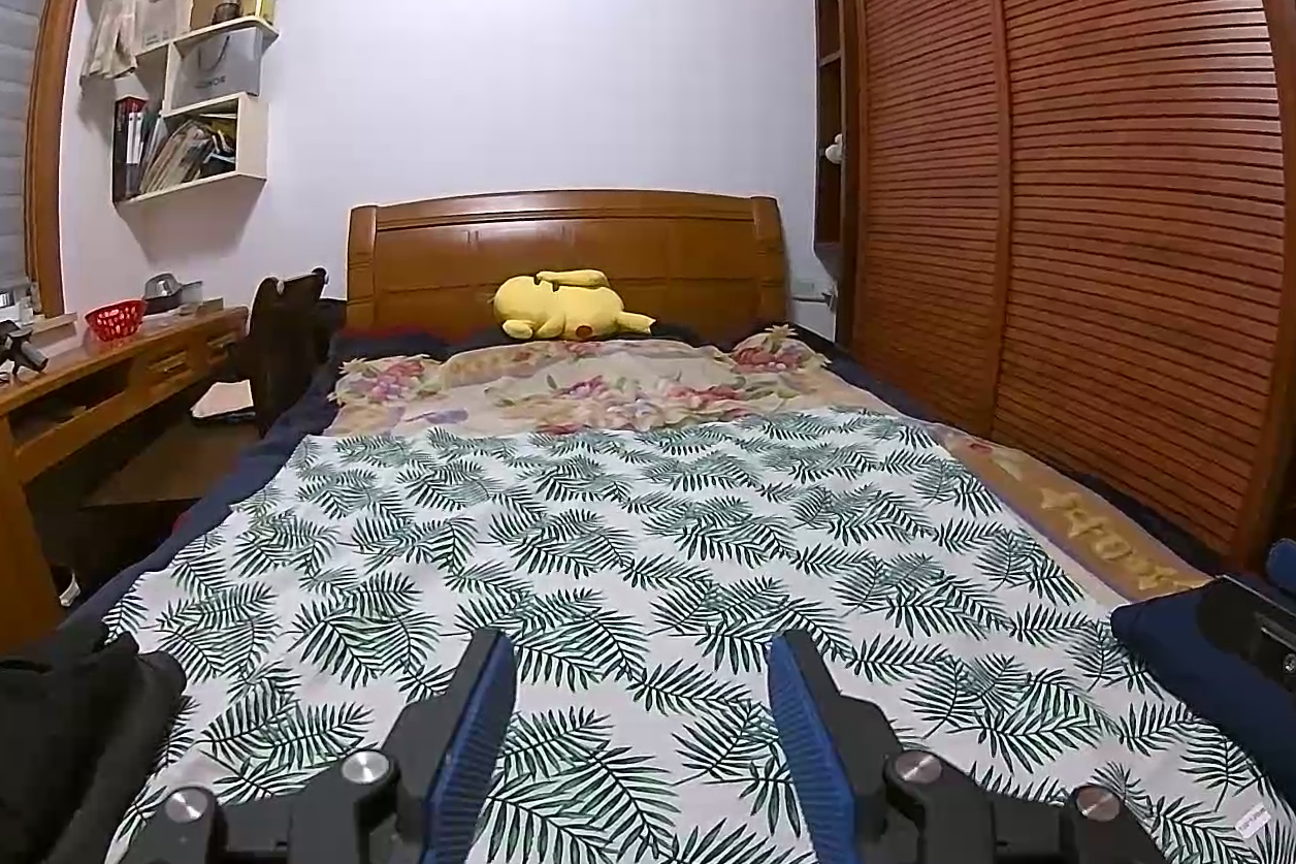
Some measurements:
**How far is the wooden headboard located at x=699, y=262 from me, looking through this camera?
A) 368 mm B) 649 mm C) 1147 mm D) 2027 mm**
D

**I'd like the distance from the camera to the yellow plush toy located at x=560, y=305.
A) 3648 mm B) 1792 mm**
B

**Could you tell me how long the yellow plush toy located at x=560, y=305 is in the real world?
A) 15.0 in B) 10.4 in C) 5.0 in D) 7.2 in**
A

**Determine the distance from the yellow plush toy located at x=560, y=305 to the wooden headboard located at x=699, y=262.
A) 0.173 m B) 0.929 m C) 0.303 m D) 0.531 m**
D

